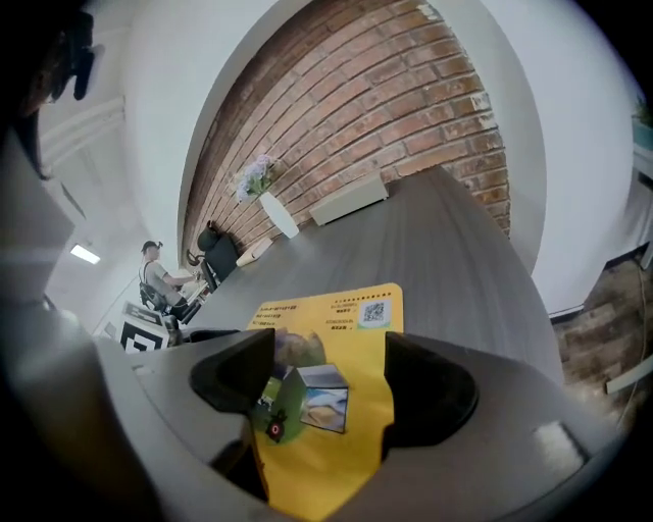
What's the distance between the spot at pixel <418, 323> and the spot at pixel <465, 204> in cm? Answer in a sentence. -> The vector from the spot at pixel <418, 323> to the spot at pixel <465, 204> has a length of 21.2 cm.
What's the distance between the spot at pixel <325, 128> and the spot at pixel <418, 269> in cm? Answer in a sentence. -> The vector from the spot at pixel <325, 128> to the spot at pixel <418, 269> has a length of 53.2 cm.
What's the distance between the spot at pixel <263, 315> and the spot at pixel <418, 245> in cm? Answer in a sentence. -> The vector from the spot at pixel <263, 315> to the spot at pixel <418, 245> has a length of 29.4 cm.
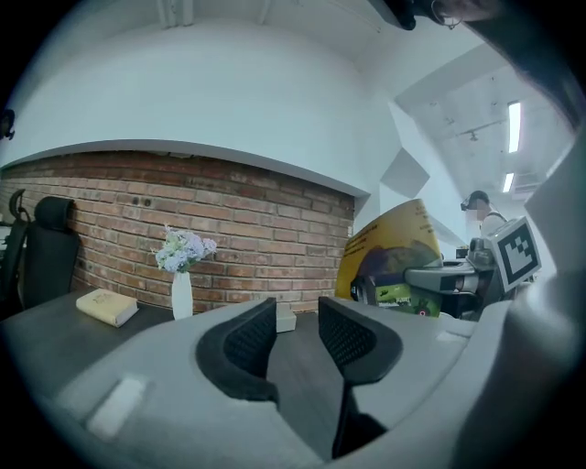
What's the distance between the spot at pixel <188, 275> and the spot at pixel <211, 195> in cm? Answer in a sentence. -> The vector from the spot at pixel <188, 275> to the spot at pixel <211, 195> has a length of 33.5 cm.
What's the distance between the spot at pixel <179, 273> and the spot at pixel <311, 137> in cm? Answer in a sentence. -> The vector from the spot at pixel <179, 273> to the spot at pixel <311, 137> has a length of 75.7 cm.
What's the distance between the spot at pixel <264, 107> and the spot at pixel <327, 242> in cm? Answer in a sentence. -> The vector from the spot at pixel <264, 107> to the spot at pixel <327, 242> has a length of 72.8 cm.
